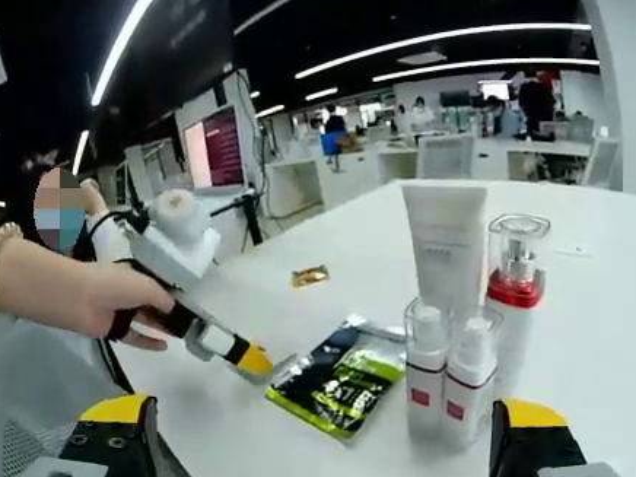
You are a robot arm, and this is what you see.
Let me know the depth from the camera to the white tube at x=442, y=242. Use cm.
19.6 cm
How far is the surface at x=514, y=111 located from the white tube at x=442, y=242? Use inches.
152.4 in
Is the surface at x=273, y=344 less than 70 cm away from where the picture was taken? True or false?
true
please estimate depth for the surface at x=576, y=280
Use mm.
335 mm
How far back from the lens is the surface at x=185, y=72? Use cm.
69.3 cm
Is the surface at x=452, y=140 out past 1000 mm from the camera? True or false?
true
